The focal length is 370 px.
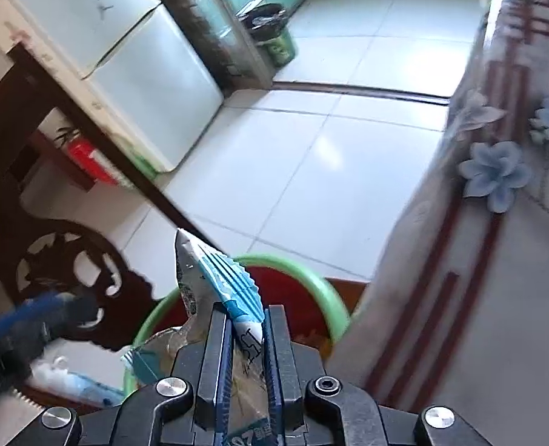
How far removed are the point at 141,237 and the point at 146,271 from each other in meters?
0.19

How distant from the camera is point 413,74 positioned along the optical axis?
4.559ft

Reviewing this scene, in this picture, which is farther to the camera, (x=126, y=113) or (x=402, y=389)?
(x=126, y=113)

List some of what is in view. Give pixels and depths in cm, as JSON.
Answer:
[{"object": "wrapper", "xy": [219, 277], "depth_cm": 13.0}, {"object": "bin", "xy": [328, 296], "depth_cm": 32.1}]

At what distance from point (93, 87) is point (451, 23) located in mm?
1632

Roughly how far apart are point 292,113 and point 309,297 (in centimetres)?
129.9

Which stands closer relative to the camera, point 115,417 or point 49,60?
point 115,417

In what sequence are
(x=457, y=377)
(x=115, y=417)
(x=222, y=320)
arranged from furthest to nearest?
1. (x=457, y=377)
2. (x=222, y=320)
3. (x=115, y=417)

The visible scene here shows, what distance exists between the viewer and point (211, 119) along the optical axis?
1.74 m

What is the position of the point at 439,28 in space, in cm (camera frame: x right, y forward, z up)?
(81.0, 149.2, 92.0)

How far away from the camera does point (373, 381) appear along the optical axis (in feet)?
0.68

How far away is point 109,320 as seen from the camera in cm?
49.8

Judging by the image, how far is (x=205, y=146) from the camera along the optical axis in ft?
5.45

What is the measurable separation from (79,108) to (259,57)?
1.37 m

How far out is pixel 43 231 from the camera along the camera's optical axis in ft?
1.36

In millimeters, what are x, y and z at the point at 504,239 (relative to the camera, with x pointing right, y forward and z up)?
(157, 219, -12)

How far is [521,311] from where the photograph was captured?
7.51 inches

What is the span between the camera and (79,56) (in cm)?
112.2
